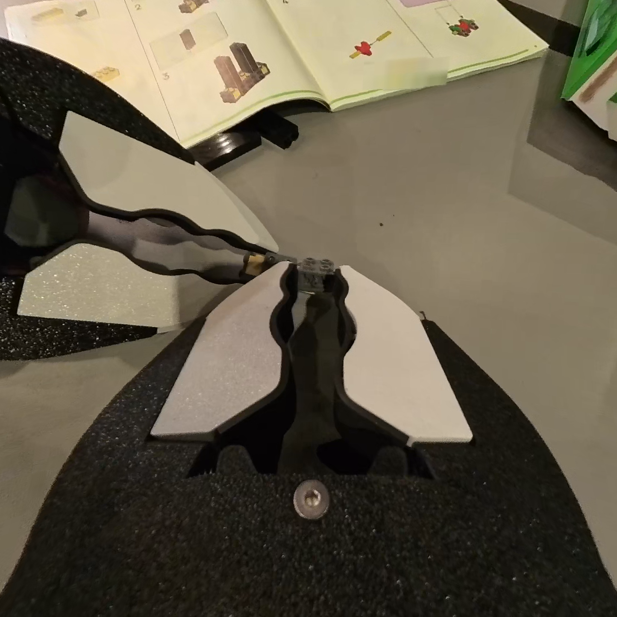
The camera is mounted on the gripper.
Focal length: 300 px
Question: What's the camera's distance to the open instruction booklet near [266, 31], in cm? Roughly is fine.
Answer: Estimated at 21 cm.

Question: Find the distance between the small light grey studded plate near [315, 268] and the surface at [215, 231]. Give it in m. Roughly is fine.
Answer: Estimated: 0.05 m.

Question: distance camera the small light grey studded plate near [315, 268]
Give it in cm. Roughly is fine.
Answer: Depth: 14 cm.

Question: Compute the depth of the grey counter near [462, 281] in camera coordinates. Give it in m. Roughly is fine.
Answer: Estimated at 0.17 m.

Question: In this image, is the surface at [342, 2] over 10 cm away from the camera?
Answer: Yep

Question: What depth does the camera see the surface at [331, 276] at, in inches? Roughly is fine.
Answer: About 6 in.

